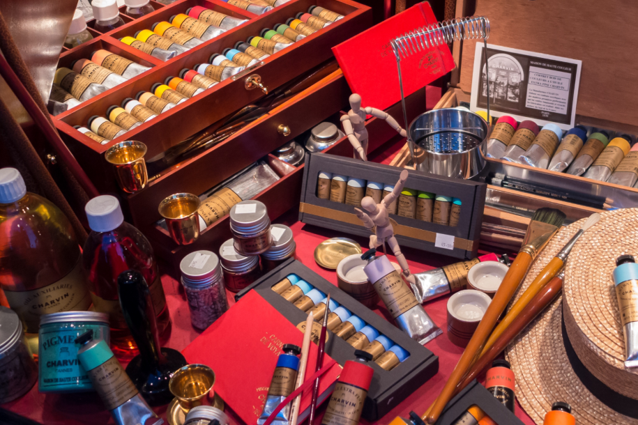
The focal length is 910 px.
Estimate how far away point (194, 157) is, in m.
1.041
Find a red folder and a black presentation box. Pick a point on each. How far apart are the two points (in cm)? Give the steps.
Red folder: pixel (252, 355), depth ~ 90.7 cm
Black presentation box: pixel (344, 352), depth ~ 90.7 cm
Offset in the image plane ~ 9.2 cm
Depth offset = 90.7 - 90.7 = 0.0 cm
Total distance = sqrt(offset in the image plane**2 + depth offset**2) = sqrt(9.2**2 + 0.0**2) = 9.2 cm
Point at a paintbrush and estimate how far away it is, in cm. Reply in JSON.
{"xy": [501, 299], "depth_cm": 91.4}
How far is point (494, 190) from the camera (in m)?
1.078
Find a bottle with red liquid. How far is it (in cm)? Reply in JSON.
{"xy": [114, 260], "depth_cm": 91.2}
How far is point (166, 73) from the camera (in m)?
1.121
